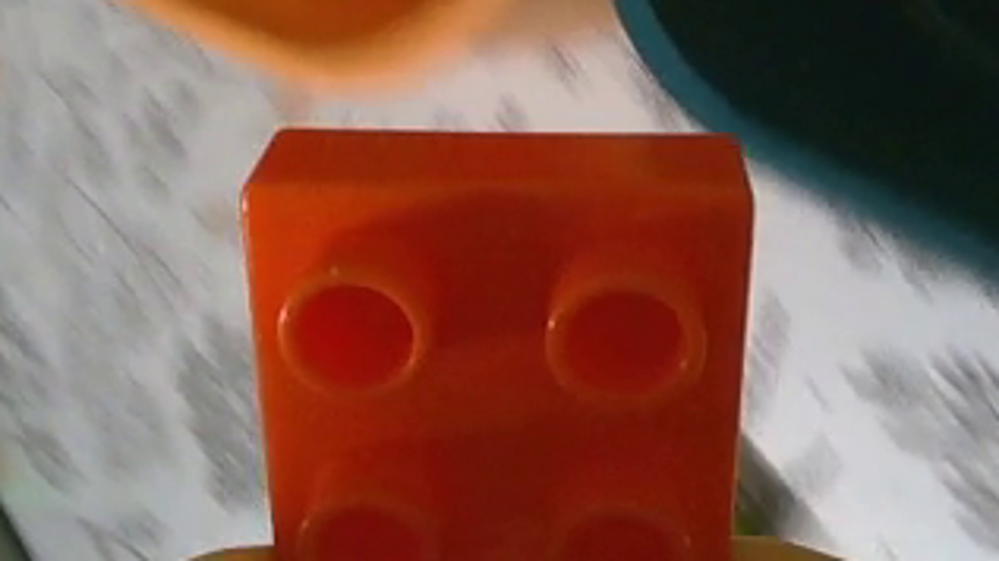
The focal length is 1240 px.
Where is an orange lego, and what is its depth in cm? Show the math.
Position in the image: (499, 319)
Opposite edges: (276, 508), (729, 517)
Span in pixels = sqrt((729 - 276)^2 + (517 - 508)^2) = 453 px
True span: about 3.0 cm
Distance = focal length * true span / span in pixels = 1240 * 3.0 / 453 = 8.2 cm
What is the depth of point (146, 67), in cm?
35.8
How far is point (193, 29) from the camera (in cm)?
23.5
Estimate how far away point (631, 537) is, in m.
0.081
